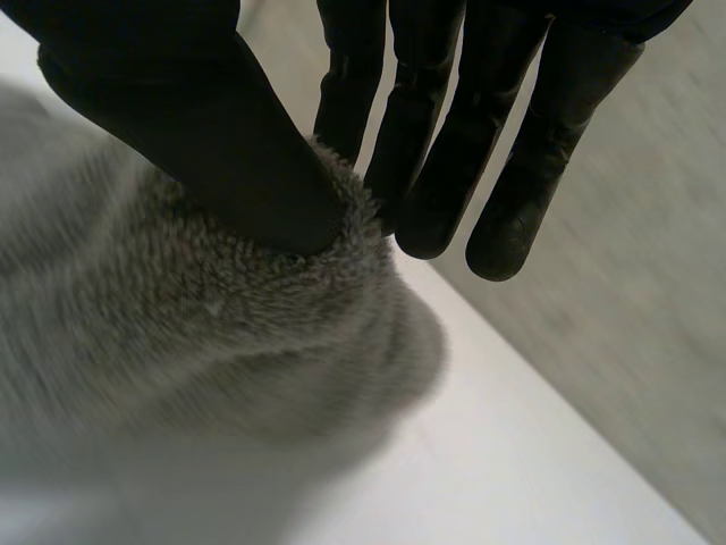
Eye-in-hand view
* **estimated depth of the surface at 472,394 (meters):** 0.491
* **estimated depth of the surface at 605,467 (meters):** 0.554
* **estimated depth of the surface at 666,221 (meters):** 0.532
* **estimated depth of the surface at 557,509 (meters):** 0.440
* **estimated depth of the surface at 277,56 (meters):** 0.865
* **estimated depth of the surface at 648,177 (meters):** 0.543
